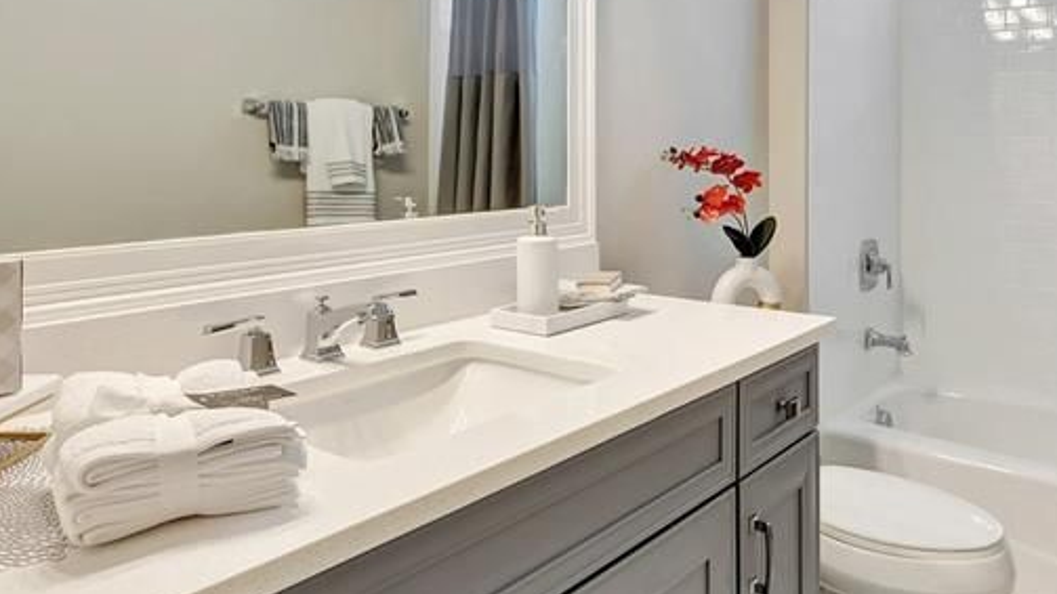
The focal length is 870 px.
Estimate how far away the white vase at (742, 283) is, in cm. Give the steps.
Opposite edges: (711, 291), (783, 297)
Physical span ≈ 15.6 cm
Apparent span = √((783 − 711)² + (297 − 291)²) = 72 px
Distance from the camera = focal length × physical span ÷ apparent span = 870 × 15.6 ÷ 72 = 188.5 cm
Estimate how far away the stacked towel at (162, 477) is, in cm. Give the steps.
Opposite edges: (51, 494), (305, 440)
Physical span ≈ 20.1 cm
Apparent span = √((305 − 51)² + (494 − 440)²) = 260 px
Distance from the camera = focal length × physical span ÷ apparent span = 870 × 20.1 ÷ 260 = 67.3 cm
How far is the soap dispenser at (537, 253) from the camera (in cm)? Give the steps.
Opposite edges: (539, 204), (537, 316)
Physical span ≈ 18.8 cm
Apparent span = √((539 − 537)² + (316 − 204)²) = 112 px
Distance from the camera = focal length × physical span ÷ apparent span = 870 × 18.8 ÷ 112 = 146.0 cm
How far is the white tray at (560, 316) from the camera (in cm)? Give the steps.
Opposite edges: (488, 323), (633, 310)
Physical span ≈ 23.8 cm
Apparent span = √((633 − 488)² + (323 − 310)²) = 146 px
Distance from the camera = focal length × physical span ÷ apparent span = 870 × 23.8 ÷ 146 = 141.8 cm
